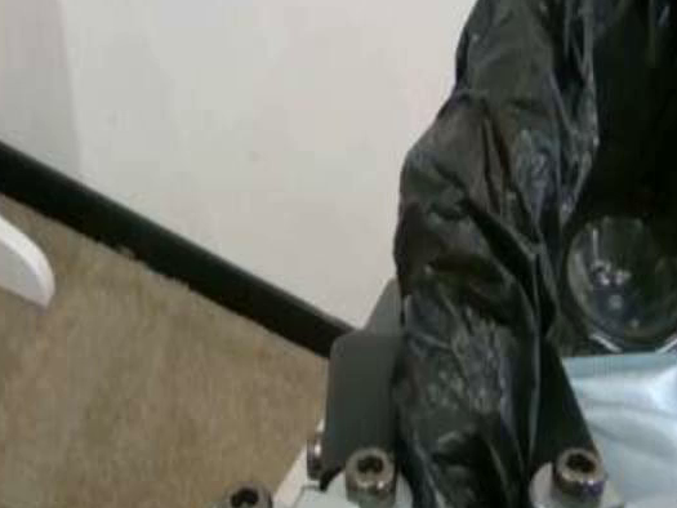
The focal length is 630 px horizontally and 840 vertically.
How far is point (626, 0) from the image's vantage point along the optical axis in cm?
13.3

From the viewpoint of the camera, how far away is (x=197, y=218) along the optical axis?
0.799m

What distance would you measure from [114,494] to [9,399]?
0.415 feet

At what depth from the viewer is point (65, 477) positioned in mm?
610

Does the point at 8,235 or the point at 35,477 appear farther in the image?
the point at 8,235

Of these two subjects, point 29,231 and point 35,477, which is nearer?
point 35,477

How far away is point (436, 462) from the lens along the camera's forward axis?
8.9cm

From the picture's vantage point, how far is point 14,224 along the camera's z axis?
771 mm

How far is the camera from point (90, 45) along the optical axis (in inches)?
28.34

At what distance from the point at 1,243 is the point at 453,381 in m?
0.707

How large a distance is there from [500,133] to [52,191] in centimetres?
77.8

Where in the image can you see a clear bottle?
[635,281]

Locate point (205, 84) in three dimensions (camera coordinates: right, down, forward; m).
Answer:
(-0.145, -0.139, 0.725)

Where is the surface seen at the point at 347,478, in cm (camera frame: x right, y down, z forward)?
(0.1, 2.4, 9.0)

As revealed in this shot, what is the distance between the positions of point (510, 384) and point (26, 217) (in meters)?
0.799

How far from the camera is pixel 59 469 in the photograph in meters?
0.612

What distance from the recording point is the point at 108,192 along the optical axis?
79.3 cm

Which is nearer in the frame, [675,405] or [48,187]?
[675,405]
